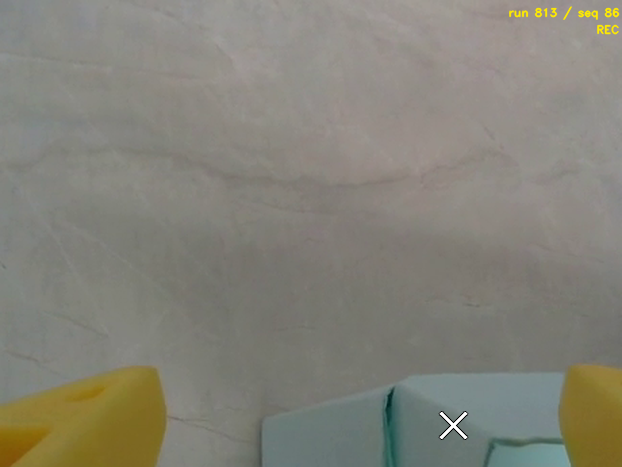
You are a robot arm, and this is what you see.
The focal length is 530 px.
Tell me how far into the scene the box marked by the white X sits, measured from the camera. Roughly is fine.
approx. 12 centimetres
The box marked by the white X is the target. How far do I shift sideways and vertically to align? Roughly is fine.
right 2 centimetres and down 3 centimetres
